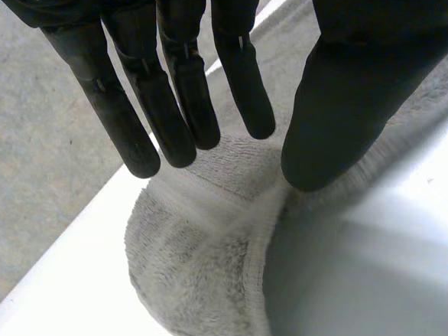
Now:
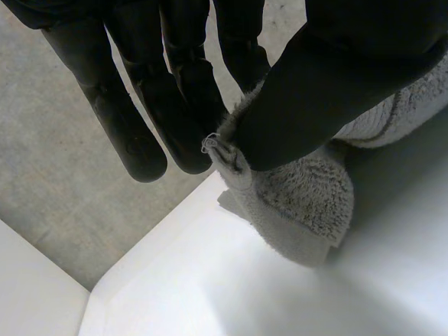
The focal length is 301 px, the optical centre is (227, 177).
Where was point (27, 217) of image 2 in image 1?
out of view
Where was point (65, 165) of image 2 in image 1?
out of view
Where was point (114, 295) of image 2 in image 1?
out of view
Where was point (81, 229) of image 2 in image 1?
out of view
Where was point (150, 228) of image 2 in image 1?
[44, 250]
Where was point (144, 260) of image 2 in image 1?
[34, 289]
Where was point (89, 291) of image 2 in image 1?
out of view
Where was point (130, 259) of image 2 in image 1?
[20, 290]
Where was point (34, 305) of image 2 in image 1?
out of view
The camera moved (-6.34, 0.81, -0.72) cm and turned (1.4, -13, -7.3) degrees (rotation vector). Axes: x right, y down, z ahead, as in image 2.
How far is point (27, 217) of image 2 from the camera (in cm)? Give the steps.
Match in image 1: out of view, so can't triangulate
Depth by eye: about 56.2 cm
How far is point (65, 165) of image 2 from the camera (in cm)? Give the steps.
Match in image 1: out of view, so can't triangulate
Depth by eye: about 56.8 cm
